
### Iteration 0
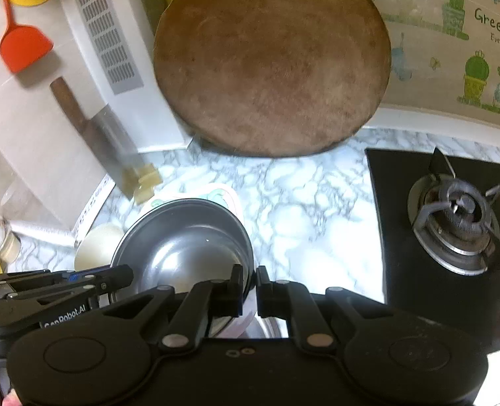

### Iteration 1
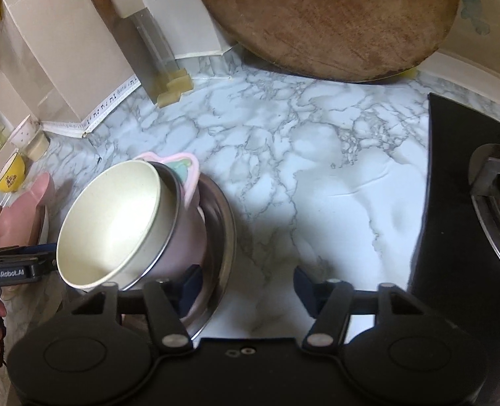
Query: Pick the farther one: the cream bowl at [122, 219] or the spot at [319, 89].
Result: the spot at [319, 89]
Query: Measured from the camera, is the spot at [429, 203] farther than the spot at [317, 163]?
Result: no
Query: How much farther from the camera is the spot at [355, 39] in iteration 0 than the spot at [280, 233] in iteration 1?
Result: 4.7 cm
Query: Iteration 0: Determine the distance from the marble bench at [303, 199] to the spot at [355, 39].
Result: 27.4 cm
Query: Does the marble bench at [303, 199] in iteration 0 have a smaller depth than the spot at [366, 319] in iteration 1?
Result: no
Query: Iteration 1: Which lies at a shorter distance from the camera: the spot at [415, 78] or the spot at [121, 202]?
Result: the spot at [121, 202]
